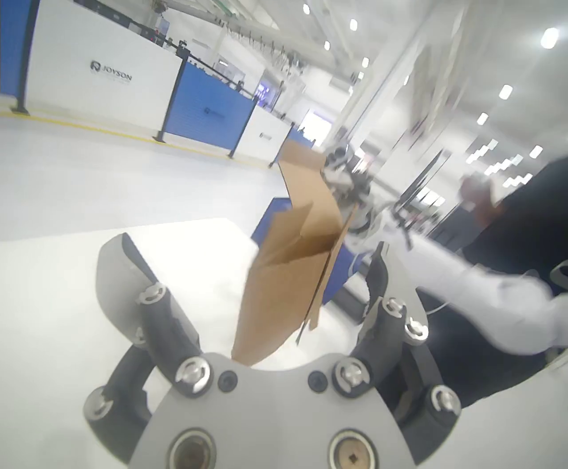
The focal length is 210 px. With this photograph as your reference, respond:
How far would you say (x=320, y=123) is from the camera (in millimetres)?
6634

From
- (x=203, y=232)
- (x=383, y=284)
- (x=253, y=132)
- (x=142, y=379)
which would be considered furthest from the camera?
(x=253, y=132)

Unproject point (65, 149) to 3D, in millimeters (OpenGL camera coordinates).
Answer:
(-1865, 760, -1757)

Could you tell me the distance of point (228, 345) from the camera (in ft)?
1.368

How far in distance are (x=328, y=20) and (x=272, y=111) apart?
2.846 metres

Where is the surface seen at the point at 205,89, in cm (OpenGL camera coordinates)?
(-99.3, 203.9, -290.8)

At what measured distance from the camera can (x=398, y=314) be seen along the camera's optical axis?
8.0 cm

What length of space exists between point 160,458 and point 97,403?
3.4 centimetres

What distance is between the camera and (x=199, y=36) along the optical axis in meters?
4.614

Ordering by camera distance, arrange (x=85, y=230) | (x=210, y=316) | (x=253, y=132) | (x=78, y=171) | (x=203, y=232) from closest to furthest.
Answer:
(x=210, y=316)
(x=203, y=232)
(x=85, y=230)
(x=78, y=171)
(x=253, y=132)

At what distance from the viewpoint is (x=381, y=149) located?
22.867 feet

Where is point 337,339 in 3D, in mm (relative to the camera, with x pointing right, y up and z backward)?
(174, -295, -592)

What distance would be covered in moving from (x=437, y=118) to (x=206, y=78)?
7.014 m

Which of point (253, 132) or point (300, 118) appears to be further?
point (300, 118)

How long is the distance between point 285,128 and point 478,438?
17.470ft

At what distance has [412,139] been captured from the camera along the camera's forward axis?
6.541 metres

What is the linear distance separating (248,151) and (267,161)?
2.491 ft

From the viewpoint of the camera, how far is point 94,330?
31.8cm

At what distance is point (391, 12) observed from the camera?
430.6 centimetres

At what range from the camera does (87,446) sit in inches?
8.47

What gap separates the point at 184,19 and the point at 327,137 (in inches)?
174.88

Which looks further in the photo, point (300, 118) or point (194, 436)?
point (300, 118)

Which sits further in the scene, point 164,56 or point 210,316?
point 164,56
